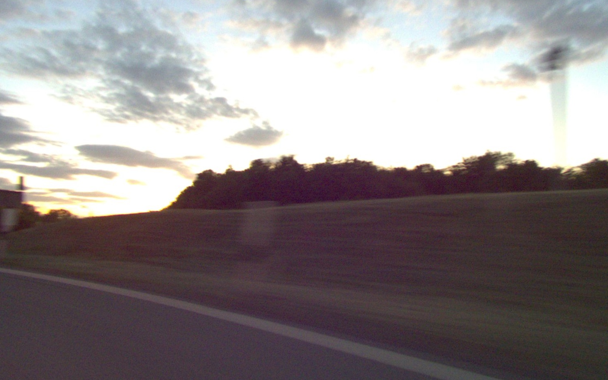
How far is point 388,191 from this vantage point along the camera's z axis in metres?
73.5

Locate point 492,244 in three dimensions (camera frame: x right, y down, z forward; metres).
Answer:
(3.98, 1.12, 8.55)

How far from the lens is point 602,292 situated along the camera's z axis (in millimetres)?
6032

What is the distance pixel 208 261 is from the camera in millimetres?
10898

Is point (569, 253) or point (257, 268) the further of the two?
point (257, 268)

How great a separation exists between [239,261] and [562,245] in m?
7.27

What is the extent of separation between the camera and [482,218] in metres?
9.72

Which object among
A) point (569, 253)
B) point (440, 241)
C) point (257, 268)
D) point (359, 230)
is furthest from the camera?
point (359, 230)

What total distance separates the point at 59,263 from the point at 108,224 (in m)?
4.19

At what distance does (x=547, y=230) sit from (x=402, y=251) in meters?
2.96

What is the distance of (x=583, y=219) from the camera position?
838cm

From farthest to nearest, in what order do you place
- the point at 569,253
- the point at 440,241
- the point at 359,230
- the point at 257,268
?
the point at 359,230 → the point at 257,268 → the point at 440,241 → the point at 569,253

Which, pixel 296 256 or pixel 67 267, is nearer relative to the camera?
pixel 296 256

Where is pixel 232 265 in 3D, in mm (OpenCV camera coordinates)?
(-1811, 1866, 10384)

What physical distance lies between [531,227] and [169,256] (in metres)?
9.32

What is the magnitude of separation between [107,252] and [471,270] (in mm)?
11132

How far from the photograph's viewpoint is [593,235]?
7814 mm

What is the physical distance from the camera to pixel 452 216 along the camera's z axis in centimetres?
1027

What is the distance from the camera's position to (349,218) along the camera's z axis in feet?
38.0

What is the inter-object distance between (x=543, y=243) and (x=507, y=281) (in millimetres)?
1640

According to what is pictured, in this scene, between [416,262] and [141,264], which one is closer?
[416,262]

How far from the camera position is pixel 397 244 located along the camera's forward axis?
9486 millimetres

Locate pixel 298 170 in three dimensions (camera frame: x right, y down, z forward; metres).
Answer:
(-1.02, -3.47, 77.71)
